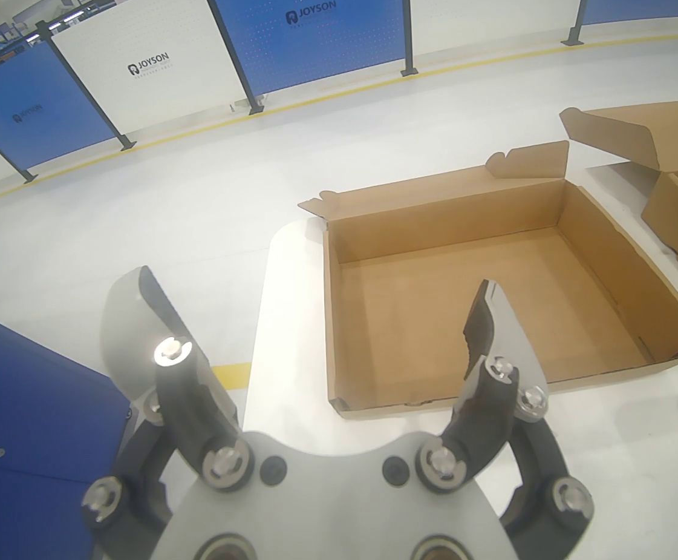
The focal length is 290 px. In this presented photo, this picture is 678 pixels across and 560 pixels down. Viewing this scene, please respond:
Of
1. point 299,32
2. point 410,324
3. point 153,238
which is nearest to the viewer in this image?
point 410,324

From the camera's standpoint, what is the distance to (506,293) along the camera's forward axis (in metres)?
0.34

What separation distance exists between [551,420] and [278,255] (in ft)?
1.29

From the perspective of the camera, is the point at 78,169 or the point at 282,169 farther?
the point at 78,169

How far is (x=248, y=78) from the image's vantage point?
8.641 feet

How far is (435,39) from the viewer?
96.38 inches

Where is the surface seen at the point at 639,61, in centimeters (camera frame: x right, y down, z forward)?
(251.3, -181.2, 207.1)

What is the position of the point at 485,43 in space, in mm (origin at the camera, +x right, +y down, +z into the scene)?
(1364, -2192, 2502)

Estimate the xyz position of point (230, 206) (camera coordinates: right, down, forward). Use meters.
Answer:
(-0.717, -0.488, 1.890)

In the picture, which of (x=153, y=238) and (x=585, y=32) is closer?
(x=153, y=238)

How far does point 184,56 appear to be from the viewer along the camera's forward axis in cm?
241.8

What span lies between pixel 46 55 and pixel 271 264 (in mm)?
3666

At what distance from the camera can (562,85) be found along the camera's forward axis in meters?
2.02

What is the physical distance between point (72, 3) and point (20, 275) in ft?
7.70

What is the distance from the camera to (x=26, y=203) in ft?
9.11

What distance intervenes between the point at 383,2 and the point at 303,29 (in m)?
0.69

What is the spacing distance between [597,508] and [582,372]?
0.373 feet

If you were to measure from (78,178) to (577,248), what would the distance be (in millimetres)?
3997

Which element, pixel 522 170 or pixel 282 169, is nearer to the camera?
pixel 522 170

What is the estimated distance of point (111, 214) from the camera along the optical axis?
2.17 metres

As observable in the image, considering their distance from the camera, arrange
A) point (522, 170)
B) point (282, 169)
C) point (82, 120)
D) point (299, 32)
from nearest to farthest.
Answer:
point (522, 170) < point (282, 169) < point (299, 32) < point (82, 120)

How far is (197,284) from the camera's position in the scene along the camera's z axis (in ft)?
4.95

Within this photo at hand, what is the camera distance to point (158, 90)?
2636mm
